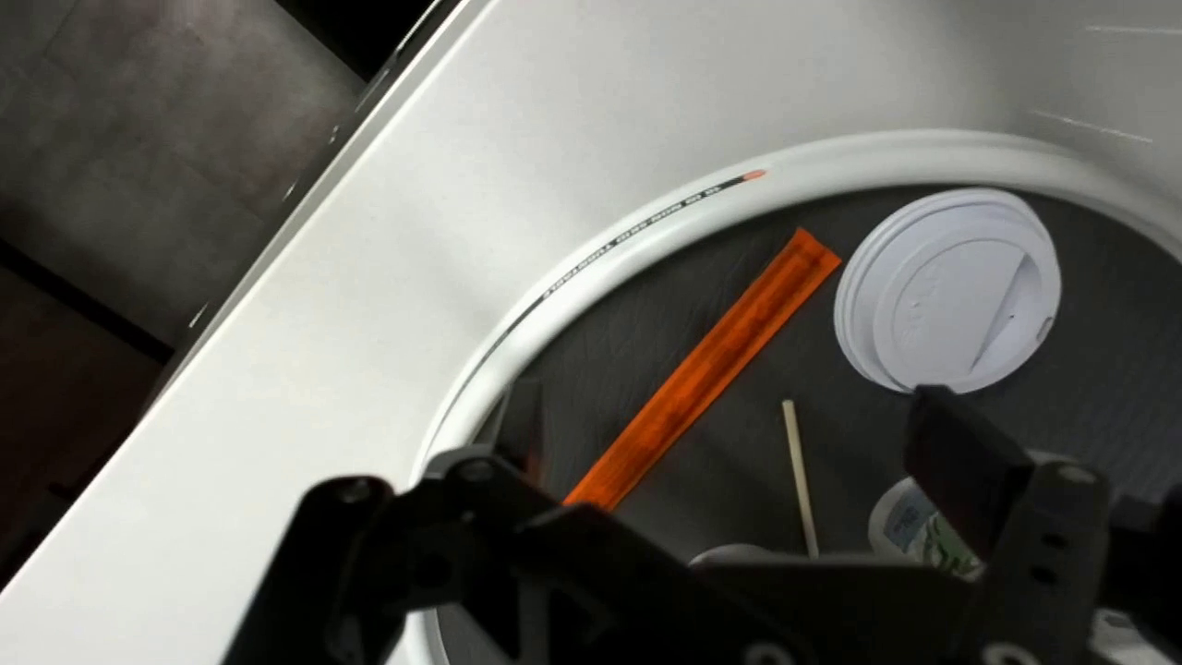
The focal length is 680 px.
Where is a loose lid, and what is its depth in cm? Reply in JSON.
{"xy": [947, 285], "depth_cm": 27.0}
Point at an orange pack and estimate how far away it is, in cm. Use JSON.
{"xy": [706, 375], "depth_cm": 29.1}
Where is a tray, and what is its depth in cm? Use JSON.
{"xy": [629, 360], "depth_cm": 28.8}
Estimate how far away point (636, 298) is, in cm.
27.5
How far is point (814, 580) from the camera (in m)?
0.092
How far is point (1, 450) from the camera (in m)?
1.322
